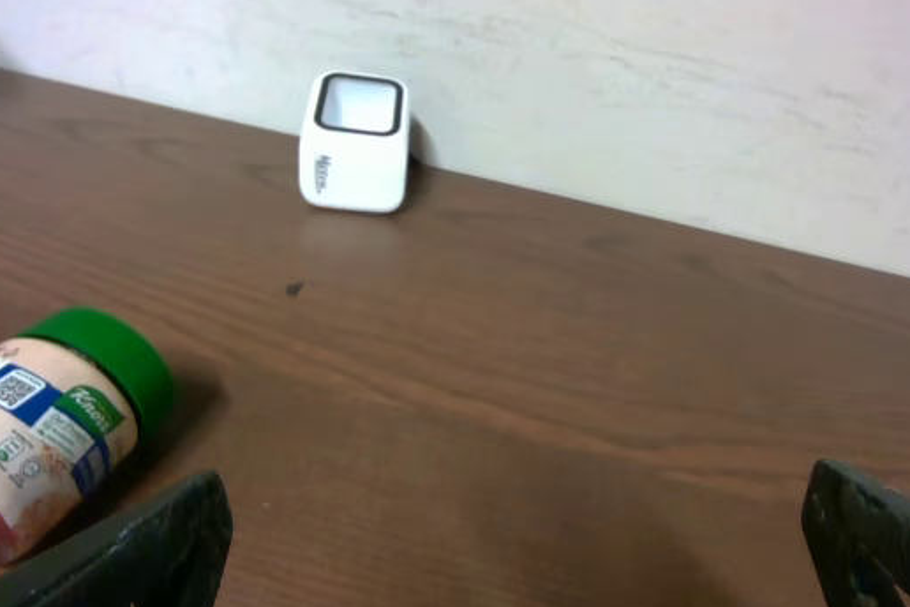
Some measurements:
Q: If we keep only the pixel columns to the right of the small white rounded barcode scanner at (357, 117)'s center, is the jar at (59, 399)'s center kept?
A: no
Q: If the arm must approach the small white rounded barcode scanner at (357, 117) from the side without crossing over the jar at (59, 399) in the image, should it come from the right or left?
A: right
